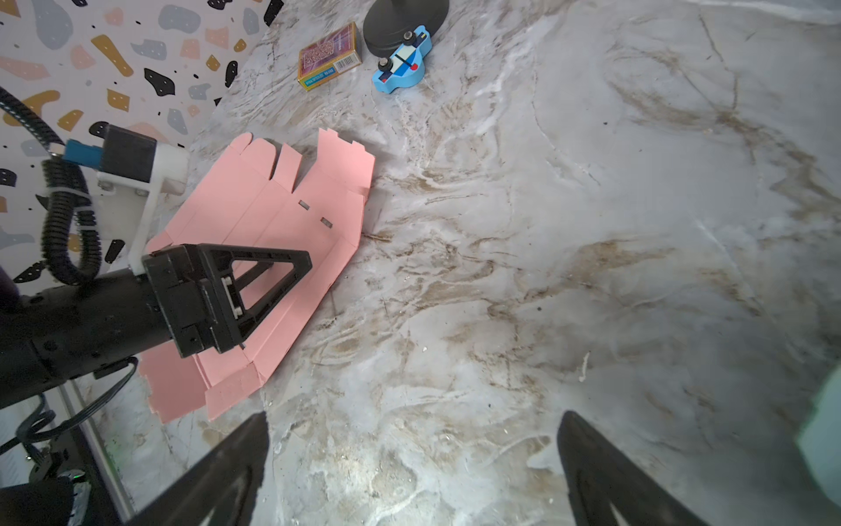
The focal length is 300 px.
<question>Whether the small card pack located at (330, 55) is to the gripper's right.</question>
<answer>No</answer>
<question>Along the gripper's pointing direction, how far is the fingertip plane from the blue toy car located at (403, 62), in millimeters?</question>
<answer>326 mm</answer>
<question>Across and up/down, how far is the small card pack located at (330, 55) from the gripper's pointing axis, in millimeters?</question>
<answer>104 mm left, 137 mm up</answer>
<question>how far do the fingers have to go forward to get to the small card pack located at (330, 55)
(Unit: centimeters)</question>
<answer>39.8 cm</answer>
